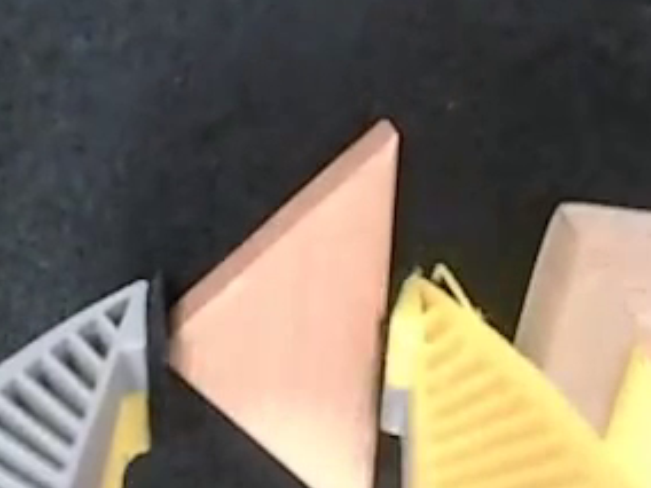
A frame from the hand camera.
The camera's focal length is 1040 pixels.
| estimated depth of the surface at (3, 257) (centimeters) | 10.5 |
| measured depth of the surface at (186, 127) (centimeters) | 10.0 |
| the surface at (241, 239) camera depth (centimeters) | 10.7 |
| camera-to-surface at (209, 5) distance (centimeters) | 9.5 |
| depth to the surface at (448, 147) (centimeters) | 10.5 |
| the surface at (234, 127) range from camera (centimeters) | 10.1 |
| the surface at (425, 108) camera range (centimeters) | 10.3 |
